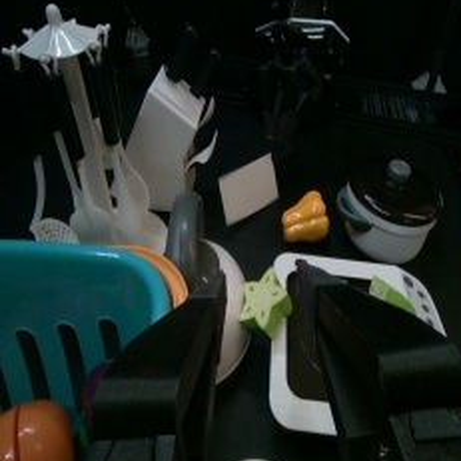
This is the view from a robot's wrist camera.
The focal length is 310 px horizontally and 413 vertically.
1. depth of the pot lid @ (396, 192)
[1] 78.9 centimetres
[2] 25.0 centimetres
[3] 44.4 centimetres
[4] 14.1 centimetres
[3] 44.4 centimetres
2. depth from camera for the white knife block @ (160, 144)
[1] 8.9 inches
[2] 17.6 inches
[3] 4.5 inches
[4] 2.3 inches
[2] 17.6 inches
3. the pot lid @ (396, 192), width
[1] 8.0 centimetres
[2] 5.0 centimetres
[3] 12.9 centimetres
[1] 8.0 centimetres
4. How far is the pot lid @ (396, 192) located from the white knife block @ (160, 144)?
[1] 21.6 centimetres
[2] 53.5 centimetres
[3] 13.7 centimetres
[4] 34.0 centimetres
[4] 34.0 centimetres
